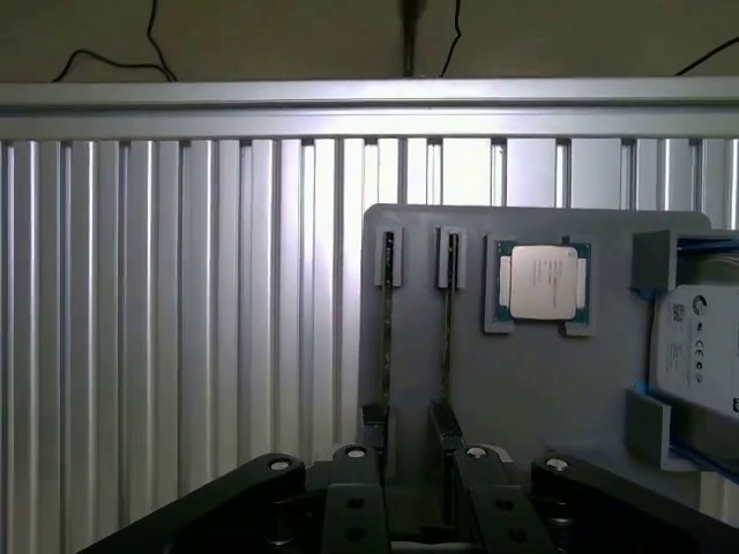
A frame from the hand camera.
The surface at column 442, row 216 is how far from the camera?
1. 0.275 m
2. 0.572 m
1.
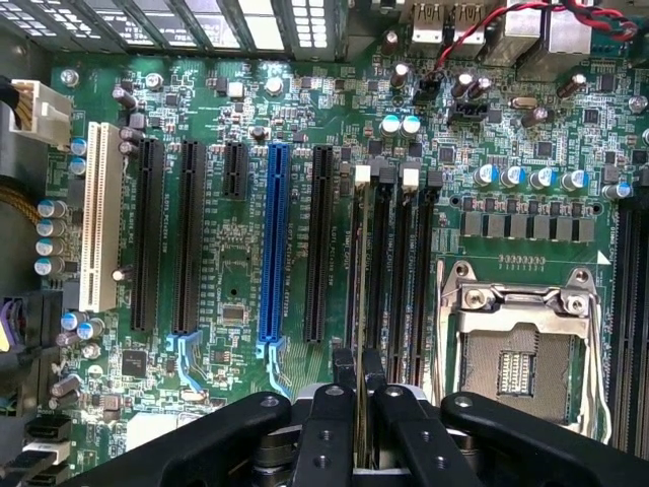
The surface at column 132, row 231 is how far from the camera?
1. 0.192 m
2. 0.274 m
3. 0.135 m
1.
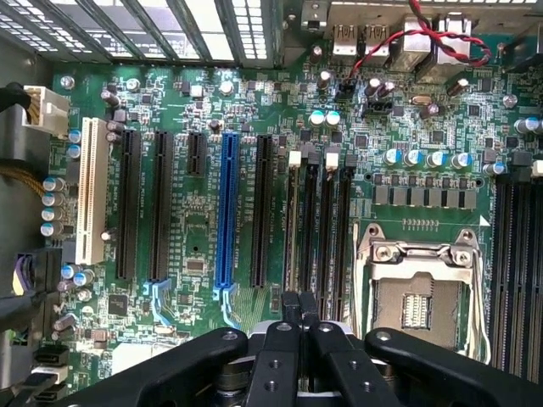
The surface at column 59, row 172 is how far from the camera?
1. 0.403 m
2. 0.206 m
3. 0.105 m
2.
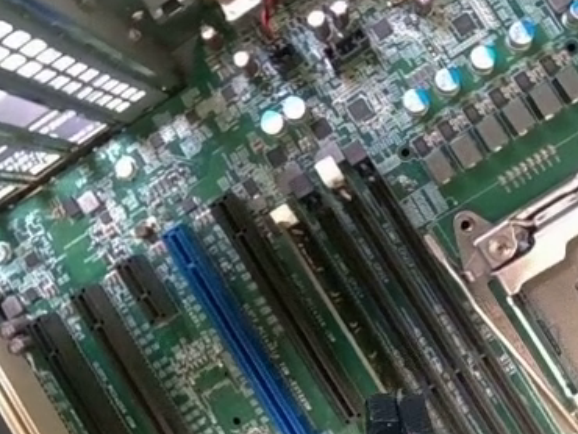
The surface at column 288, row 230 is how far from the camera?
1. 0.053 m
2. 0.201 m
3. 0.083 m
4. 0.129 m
2.
